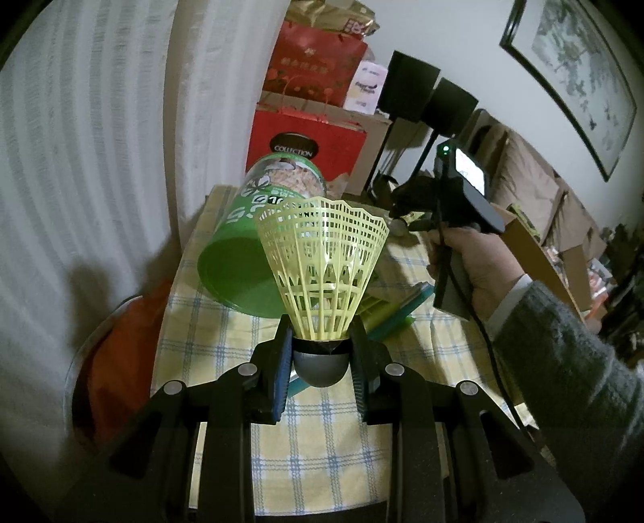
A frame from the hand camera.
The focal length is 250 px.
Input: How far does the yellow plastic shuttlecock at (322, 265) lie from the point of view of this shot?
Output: Roughly 9.9 centimeters.
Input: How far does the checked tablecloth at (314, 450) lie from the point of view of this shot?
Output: Roughly 15.2 centimeters.
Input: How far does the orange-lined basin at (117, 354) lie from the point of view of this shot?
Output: Roughly 23.7 centimeters.
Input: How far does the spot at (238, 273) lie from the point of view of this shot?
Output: Roughly 18.1 centimeters.
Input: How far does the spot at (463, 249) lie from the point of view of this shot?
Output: Roughly 20.7 centimeters.
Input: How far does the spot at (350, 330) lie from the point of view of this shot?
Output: Roughly 10.8 centimeters.
